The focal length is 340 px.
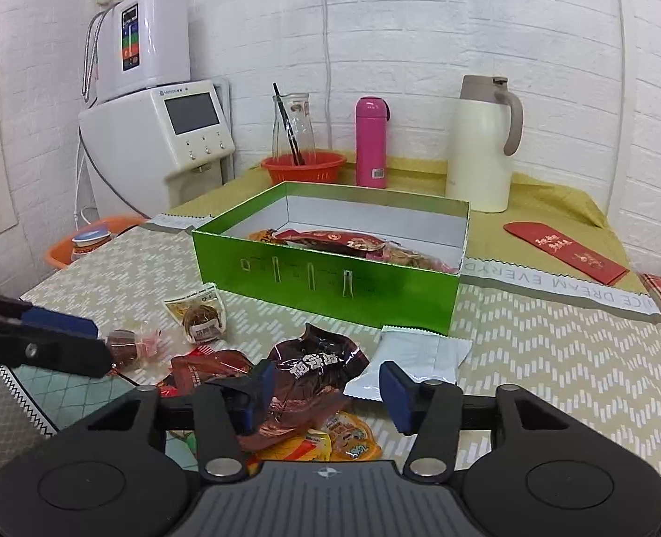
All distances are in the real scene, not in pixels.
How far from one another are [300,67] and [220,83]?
249 mm

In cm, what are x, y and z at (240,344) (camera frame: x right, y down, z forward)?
(-8.2, 6.9, 30.5)

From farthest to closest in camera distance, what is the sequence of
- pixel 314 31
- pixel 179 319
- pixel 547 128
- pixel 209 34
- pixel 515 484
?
pixel 209 34 > pixel 314 31 > pixel 547 128 > pixel 179 319 > pixel 515 484

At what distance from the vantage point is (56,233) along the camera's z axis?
2.910 feet

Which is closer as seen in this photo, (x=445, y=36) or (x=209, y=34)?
(x=445, y=36)

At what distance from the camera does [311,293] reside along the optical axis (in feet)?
1.089

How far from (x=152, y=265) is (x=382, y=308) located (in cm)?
33.5

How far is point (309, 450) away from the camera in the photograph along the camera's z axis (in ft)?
0.610

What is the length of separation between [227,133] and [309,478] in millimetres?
961

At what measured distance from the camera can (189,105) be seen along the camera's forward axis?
76.0cm

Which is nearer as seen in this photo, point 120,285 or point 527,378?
point 527,378

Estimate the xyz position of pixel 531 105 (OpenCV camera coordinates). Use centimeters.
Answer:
(42.1, -34.6, 58.2)

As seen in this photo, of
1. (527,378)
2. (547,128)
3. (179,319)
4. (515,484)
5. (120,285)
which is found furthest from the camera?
(547,128)

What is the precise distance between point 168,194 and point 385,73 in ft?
1.937

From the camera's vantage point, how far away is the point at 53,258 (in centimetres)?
66.3

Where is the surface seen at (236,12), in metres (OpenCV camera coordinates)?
(-0.253, -0.697, 0.731)

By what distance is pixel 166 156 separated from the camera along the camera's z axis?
28.68 inches

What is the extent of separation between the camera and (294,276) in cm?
33.0

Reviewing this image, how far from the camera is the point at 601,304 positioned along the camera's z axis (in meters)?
0.330

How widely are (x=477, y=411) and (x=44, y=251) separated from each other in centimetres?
124.3

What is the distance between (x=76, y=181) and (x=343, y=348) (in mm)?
1150

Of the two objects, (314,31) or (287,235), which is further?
(314,31)

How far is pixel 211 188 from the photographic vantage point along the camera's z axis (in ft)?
3.057
